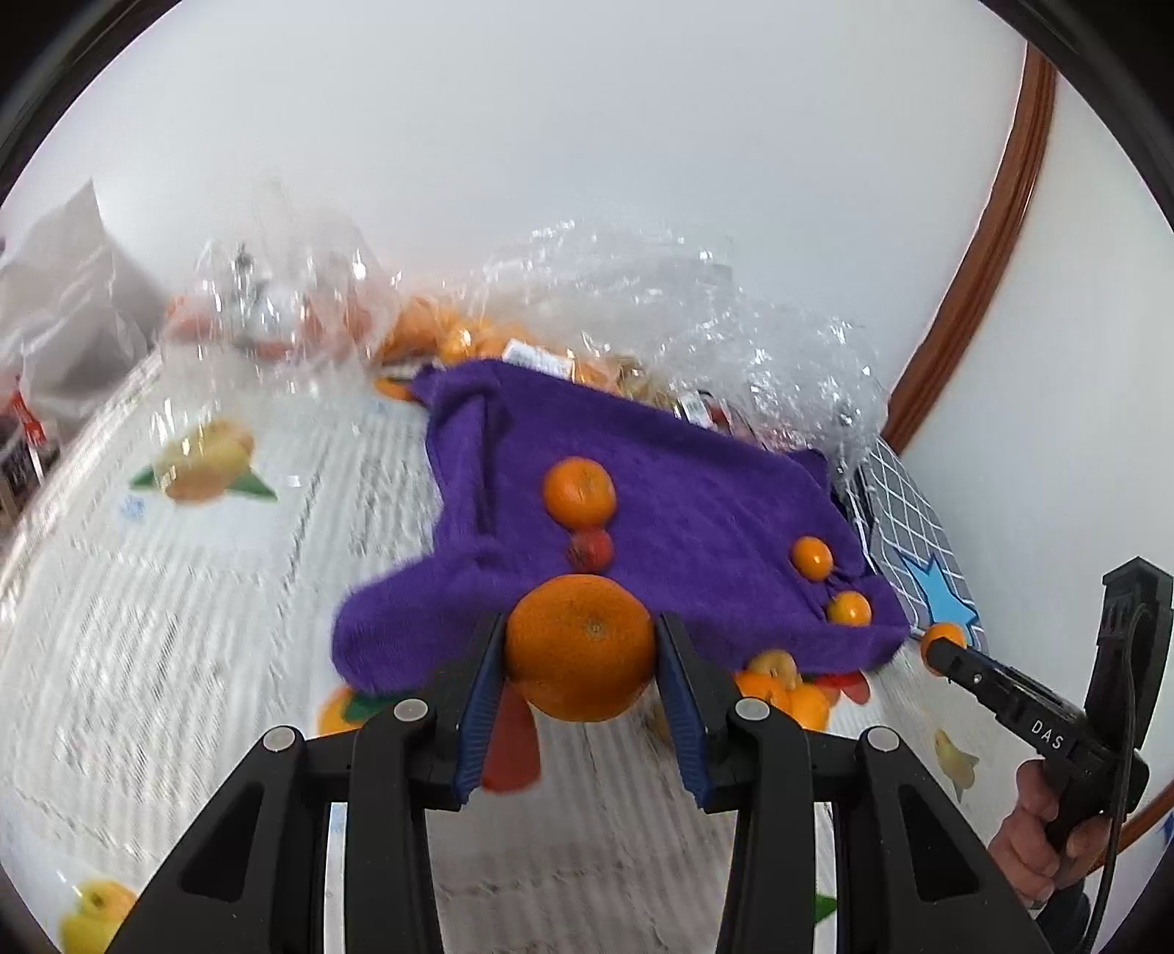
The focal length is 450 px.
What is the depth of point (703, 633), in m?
0.196
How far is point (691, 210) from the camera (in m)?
0.395
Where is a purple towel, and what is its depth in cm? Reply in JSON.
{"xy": [711, 514], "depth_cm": 33.2}
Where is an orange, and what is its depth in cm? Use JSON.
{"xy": [580, 643], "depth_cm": 10.4}
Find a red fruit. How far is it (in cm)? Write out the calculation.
Pixel: (588, 551)
Edges: (567, 551), (613, 551)
Apparent size = 613 − 567 = 46 px
Physical size ≈ 2.3 cm
Distance = focal length × physical size / apparent size = 450 × 2.3 / 46 = 22.5 cm
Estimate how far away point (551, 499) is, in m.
0.243
